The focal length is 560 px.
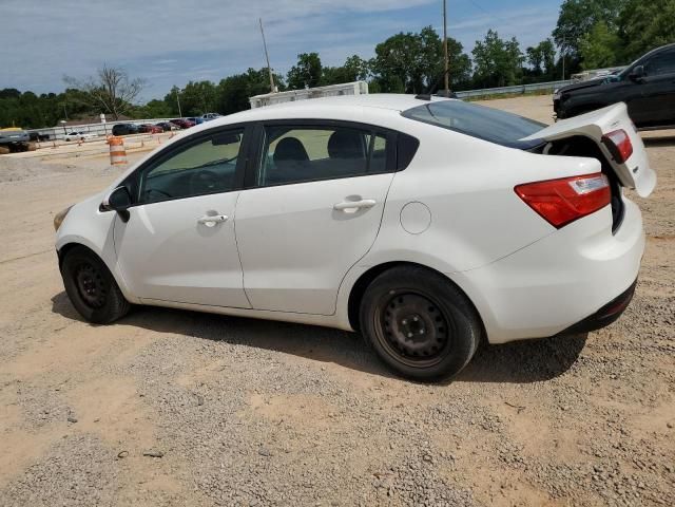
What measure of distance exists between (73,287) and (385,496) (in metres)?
3.48

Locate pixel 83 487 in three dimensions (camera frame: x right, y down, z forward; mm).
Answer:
(-1224, 1127, 2697)

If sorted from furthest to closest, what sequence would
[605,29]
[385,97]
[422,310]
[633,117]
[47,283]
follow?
[605,29], [633,117], [47,283], [385,97], [422,310]

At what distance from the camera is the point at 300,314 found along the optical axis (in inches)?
142

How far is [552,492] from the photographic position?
2.34 m

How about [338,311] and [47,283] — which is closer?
[338,311]

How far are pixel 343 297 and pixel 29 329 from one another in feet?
10.2

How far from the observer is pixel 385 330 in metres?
3.28

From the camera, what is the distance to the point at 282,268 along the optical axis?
357 centimetres

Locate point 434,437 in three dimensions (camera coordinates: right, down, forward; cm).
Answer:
(48, 91, 278)

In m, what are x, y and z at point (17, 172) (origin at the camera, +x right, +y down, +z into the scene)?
(-10.56, -2.66, 18.44)

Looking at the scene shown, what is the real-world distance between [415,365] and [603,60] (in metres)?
75.6

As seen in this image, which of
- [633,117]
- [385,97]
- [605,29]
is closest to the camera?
[385,97]

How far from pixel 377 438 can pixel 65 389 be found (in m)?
2.18

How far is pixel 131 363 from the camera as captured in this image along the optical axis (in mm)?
3945

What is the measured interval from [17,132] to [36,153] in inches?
200

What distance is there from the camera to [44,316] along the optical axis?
5.07 m

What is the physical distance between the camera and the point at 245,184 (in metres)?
3.67

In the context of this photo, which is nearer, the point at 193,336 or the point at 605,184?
the point at 605,184

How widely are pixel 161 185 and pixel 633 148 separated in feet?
10.3

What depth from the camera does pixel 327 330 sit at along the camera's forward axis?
4195 millimetres

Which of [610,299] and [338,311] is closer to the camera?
[610,299]

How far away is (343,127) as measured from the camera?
3361mm
